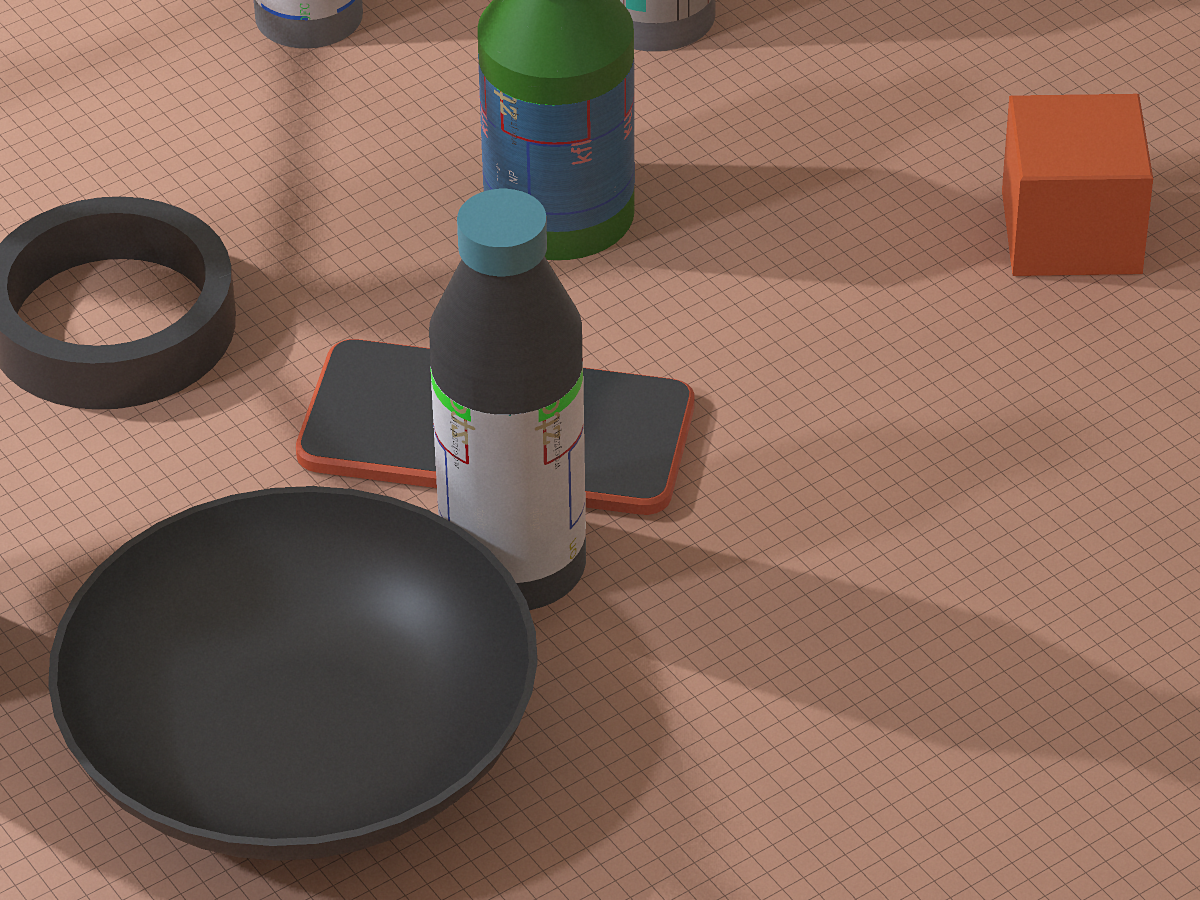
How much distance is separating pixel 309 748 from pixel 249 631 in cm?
5.9

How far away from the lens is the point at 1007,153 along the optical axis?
62.82 inches

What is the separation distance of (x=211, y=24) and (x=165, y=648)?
369 mm

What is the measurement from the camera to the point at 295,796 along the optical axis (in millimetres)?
1391

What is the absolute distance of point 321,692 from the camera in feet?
4.68

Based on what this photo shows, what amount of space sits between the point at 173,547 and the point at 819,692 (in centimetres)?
23.4

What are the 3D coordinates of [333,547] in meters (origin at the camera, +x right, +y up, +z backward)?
(-0.095, -0.035, -1.450)

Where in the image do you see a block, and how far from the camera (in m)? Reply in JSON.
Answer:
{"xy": [1076, 184], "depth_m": 1.551}

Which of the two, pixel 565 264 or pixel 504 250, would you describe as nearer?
pixel 504 250

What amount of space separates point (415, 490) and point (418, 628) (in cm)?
8.2

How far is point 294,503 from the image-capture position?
1.45 metres

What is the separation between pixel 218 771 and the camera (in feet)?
4.59

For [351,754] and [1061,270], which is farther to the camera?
[1061,270]

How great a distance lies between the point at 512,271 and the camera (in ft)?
4.46

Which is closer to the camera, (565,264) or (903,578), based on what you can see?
(903,578)

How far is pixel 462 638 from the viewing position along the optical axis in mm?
1427

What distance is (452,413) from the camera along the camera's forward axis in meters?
1.40

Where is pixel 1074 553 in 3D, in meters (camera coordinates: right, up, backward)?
(0.173, -0.038, -1.477)
